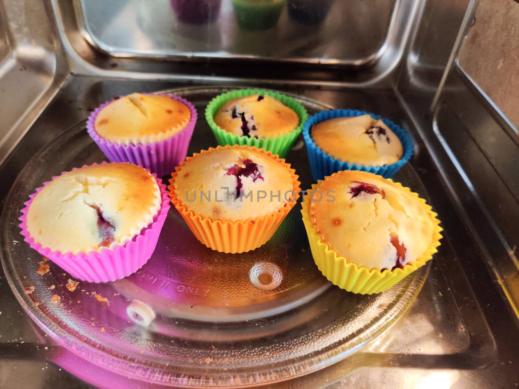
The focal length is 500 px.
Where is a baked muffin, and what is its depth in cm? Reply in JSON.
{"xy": [368, 230], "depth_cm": 25.0}
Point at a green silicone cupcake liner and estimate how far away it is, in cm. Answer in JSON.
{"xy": [259, 143], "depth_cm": 31.6}
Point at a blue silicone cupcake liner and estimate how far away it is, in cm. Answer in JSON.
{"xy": [334, 164], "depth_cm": 30.3}
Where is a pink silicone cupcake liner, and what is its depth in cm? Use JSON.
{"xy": [105, 258], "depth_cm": 24.4}
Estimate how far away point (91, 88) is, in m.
0.38
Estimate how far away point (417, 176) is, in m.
0.32
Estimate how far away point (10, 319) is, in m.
0.24
